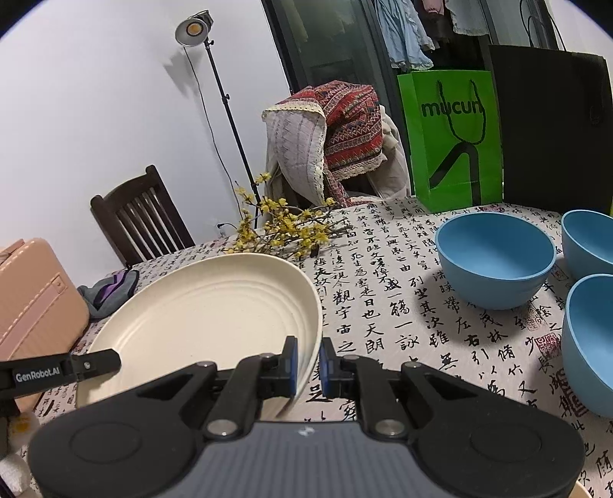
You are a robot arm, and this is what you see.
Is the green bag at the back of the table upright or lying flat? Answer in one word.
Upright

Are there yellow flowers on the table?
Yes, there are.

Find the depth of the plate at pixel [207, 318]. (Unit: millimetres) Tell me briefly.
206 millimeters, roughly.

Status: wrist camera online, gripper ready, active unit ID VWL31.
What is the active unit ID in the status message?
VWL31

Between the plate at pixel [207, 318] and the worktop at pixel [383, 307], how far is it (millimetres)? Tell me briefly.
Roughly 219 millimeters in a straight line.

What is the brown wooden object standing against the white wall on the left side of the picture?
It is a dark wooden chair with a slatted back.

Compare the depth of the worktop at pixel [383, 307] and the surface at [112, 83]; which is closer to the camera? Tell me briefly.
Should be the worktop at pixel [383, 307].

